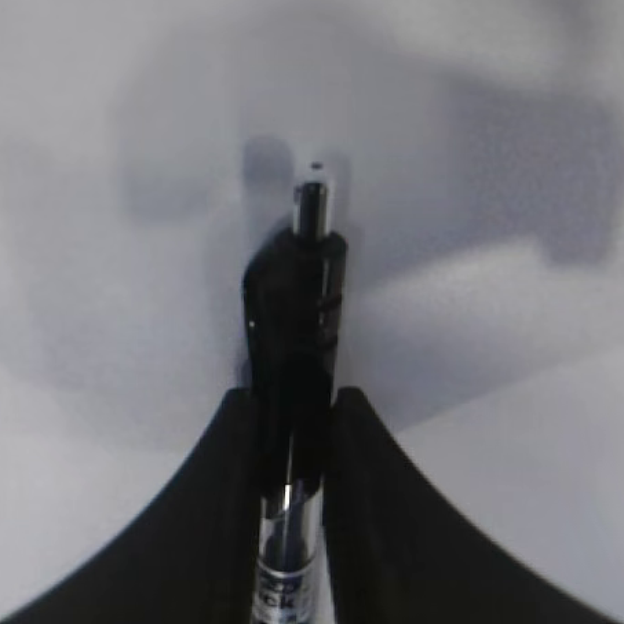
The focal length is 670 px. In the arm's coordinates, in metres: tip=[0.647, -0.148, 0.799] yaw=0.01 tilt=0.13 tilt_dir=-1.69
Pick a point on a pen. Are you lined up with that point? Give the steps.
Pen: pixel (298, 376)
Where the gripper would land: (289, 409)
Offset right in the image ≈ 0.001 m
Offset up in the image ≈ 0.014 m
Image right, in the arm's axes = (cos(yaw), sin(yaw)) = (cos(0.01), sin(0.01)) = (1.000, 0.010)
Image up, in the arm's axes = (-sin(yaw), cos(yaw)) = (-0.010, 1.000)
Move = offset right * image right + offset up * image up = 0.001 * (1.000, 0.010) + 0.014 * (-0.010, 1.000) = (0.001, 0.014) m
New position = tip + move = (0.647, -0.148) + (0.001, 0.014) = (0.648, -0.134) m
Distance to move = sqrt(0.001^2 + 0.014^2) = 0.014 m
Lined up (within 0.02 m)? 0.014 < 0.02, so yes
